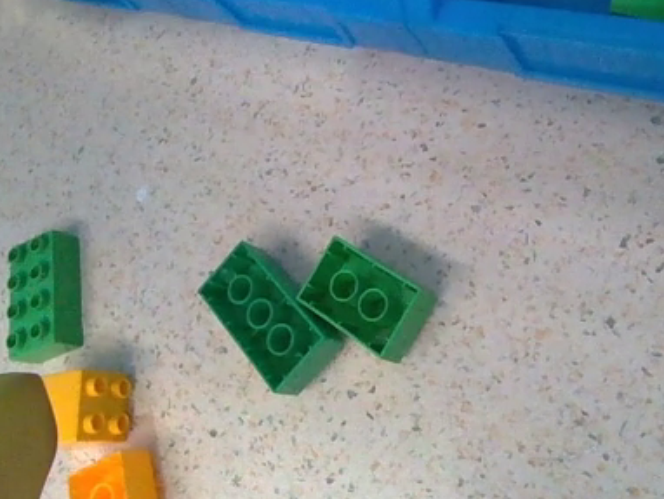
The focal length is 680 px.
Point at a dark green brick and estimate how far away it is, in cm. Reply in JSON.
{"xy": [46, 265], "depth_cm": 35.8}
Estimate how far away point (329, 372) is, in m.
0.295
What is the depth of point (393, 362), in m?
0.285
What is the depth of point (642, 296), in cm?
25.5
